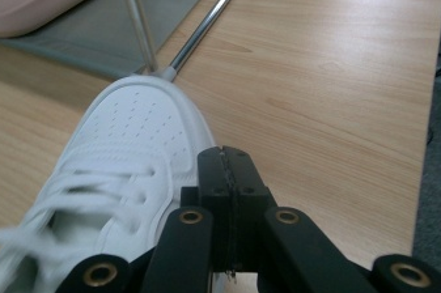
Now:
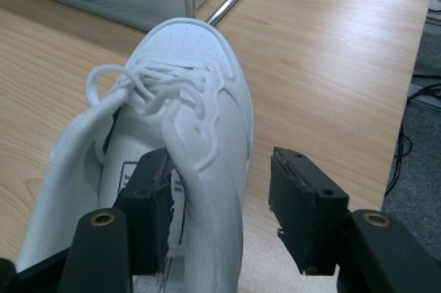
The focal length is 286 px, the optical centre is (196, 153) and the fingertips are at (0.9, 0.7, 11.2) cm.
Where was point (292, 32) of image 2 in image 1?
[279, 59]
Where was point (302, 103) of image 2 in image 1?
[295, 161]
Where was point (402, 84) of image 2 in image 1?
[419, 121]
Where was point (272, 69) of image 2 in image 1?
[257, 115]
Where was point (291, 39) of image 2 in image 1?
[278, 70]
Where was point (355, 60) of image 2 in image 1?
[357, 91]
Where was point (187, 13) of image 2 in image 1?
[146, 61]
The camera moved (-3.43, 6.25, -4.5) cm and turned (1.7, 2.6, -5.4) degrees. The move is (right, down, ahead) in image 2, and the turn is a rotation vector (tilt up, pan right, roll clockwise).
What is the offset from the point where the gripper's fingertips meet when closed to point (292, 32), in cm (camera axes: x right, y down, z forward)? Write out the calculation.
Same point in image 1: (279, 59)
Lens distortion: small
Corrected for the turn = (279, 59) rotated by (-1.7, -2.6, 5.4) degrees = (272, 77)
Parallax in y = 77 - 32 = 45 px
Pixels from centre = 77 - 153 = -76 px
Depth = (focal length · move down - pixels from centre · move ahead) / parallax = (286 · 6.25 - (-76) · (-4.5)) / 45 = (1787.5 - 342) / 45 = 1445.5 / 45 = 32.1 cm
Right of the camera ≈ 10.9 cm
Down from the camera ≈ -13.9 cm
Offset = (right, down, depth) - fingertips = (10.9, -13.9, 32.1) - (0.9, 0.7, 11.2) = (10.0, -14.6, 20.9) cm
Between the fingers? no
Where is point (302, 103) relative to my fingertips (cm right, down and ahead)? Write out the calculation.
Same point in image 1: (295, 161)
Lens distortion: small
Corrected for the turn = (295, 161) rotated by (-1.7, -2.6, 5.4) degrees = (279, 178)
Parallax in y = 178 - 103 = 75 px
Pixels from centre = 178 - 153 = 25 px
Depth = (focal length · move down - pixels from centre · move ahead) / parallax = (286 · 6.25 - 25 · (-4.5)) / 75 = (1787.5 - (-112.5)) / 75 = 1900 / 75 = 25.3 cm
Right of the camera = (x - centre x) · depth / focal length = (302 - 196) · 25.3 / 286 = 9.4 cm
Down from the camera = (y - centre y) · depth / focal length = (103 - 153) · 25.3 / 286 = -4.4 cm
Offset = (right, down, depth) - fingertips = (9.4, -4.4, 25.3) - (0.9, 0.7, 11.2) = (8.5, -5.1, 14.1) cm
Between the fingers? no
